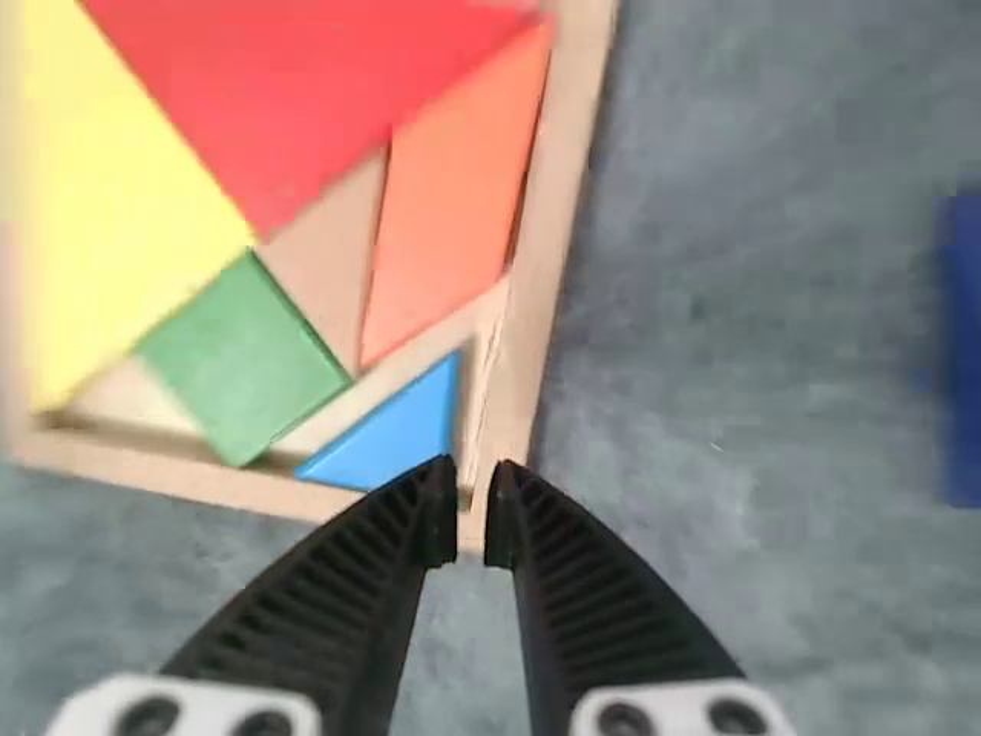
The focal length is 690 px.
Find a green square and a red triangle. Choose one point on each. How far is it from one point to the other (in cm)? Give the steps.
Green square: pixel (238, 361), depth ≈ 15.3 cm
Red triangle: pixel (293, 78), depth ≈ 13.7 cm
Offset across the image ≈ 5.8 cm
Depth offset = 15.3 − 13.7 = 1.6 cm
Straight-line distance = √(offset across the image² + depth offset²) = √(5.8² + 1.6²) = 6.0 cm
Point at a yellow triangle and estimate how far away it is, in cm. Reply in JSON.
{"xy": [108, 230], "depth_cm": 15.0}
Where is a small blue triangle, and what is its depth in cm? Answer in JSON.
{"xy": [400, 437], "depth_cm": 15.4}
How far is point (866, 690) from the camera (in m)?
0.17
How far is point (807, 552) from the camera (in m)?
0.16
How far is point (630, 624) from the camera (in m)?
0.09
